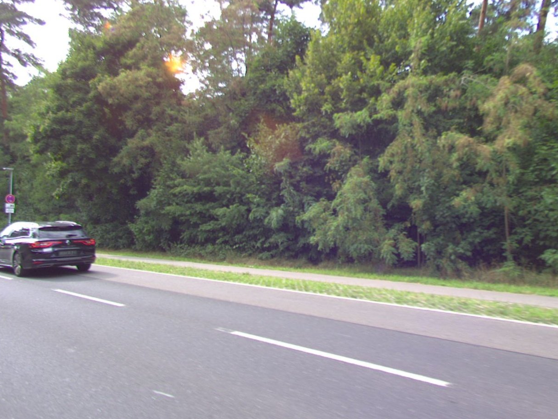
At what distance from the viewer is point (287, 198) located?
18980mm

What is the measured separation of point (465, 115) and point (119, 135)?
21.9 metres

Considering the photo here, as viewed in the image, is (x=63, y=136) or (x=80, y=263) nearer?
(x=80, y=263)

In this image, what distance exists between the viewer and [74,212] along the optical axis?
36.2 meters

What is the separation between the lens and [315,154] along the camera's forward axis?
18.6m

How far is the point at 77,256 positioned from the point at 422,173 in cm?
1111

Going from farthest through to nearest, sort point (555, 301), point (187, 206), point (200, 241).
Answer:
point (200, 241)
point (187, 206)
point (555, 301)

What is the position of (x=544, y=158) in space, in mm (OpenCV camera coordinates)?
(8254, -1546, 13497)

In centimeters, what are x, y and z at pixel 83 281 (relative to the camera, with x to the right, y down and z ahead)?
(-481, 174, 1182)

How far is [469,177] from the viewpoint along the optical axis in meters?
15.9

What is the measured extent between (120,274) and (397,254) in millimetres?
8004

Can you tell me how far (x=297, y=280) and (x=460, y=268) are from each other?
16.0ft

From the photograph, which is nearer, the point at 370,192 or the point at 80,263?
the point at 80,263

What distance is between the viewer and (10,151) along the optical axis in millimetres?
45860

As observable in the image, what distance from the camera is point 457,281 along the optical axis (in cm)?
1284

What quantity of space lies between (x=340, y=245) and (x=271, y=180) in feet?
15.1

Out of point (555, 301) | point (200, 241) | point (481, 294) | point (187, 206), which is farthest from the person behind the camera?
point (200, 241)

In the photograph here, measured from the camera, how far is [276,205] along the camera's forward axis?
750 inches

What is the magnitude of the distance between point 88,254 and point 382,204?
9.53 metres

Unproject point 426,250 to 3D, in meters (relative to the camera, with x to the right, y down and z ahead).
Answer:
(4.47, 1.20, 13.43)

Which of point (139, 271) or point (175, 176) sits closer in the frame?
point (139, 271)

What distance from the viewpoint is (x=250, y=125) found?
80.2 feet

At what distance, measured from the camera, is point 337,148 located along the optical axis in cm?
1668
